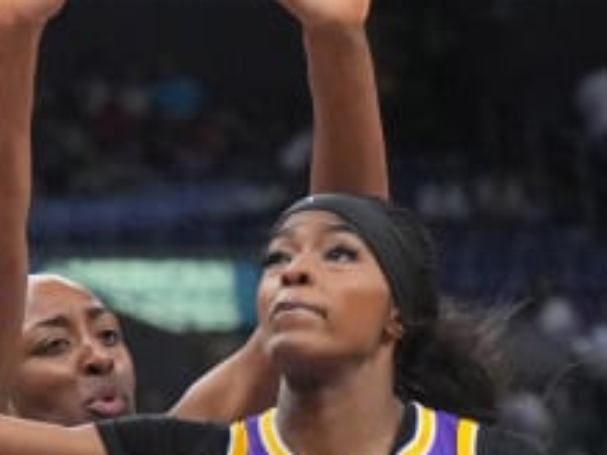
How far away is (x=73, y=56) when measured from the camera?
3350 cm

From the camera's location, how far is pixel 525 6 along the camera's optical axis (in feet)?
115

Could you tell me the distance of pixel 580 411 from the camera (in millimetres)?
24946

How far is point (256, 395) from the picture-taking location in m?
6.24

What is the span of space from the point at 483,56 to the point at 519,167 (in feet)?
9.10

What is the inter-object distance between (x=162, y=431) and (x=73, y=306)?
0.98 m

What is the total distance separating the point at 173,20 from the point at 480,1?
316 cm

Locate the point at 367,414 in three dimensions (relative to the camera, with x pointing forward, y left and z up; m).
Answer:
(5.17, -0.10, -0.29)

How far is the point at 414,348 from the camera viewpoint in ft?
17.9

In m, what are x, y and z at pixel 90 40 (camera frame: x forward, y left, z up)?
(33.98, 2.14, 1.87)

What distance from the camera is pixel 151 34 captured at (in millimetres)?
34404

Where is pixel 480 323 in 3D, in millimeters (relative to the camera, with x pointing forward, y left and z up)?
(5642, -295, -159)

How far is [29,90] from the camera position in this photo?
5.52 m

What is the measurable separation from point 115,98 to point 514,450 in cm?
2619

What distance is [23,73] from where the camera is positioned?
5.51 m

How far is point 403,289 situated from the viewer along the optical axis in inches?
205

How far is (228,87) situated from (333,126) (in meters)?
28.4
